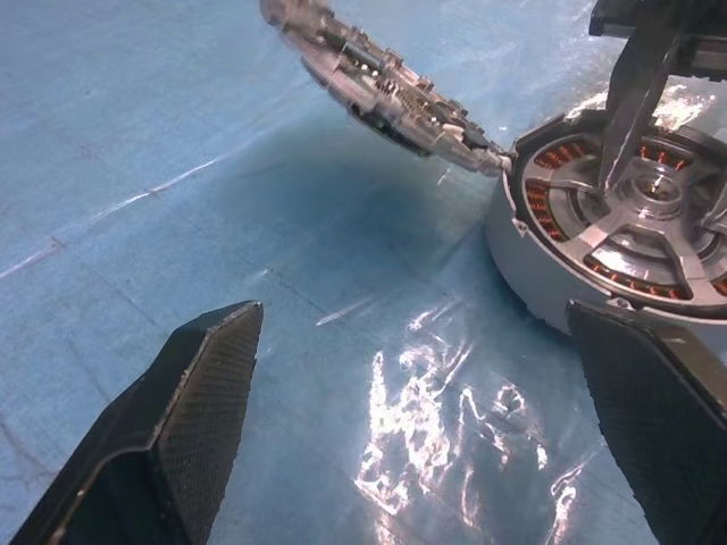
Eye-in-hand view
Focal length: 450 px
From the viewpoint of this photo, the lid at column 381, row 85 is 0.129 meters away.
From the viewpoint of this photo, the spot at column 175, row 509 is 0.062 meters away.
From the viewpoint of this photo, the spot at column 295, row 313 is 0.147 meters away.
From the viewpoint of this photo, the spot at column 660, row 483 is 0.070 meters away.
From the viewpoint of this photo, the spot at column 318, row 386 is 0.133 meters away.
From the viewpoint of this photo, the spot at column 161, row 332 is 0.140 meters away.
